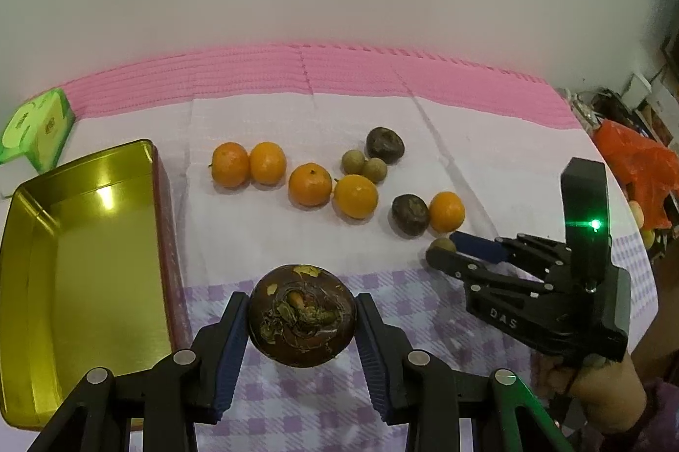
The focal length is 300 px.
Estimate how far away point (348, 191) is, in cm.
25.3
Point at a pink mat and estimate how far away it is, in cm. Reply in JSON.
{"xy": [348, 70], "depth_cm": 40.7}
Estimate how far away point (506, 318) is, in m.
0.14
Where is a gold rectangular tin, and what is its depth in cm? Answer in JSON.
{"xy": [79, 253], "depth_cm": 23.3}
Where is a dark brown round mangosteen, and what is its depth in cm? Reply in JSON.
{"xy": [302, 315], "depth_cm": 9.9}
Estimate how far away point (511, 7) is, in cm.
35.3
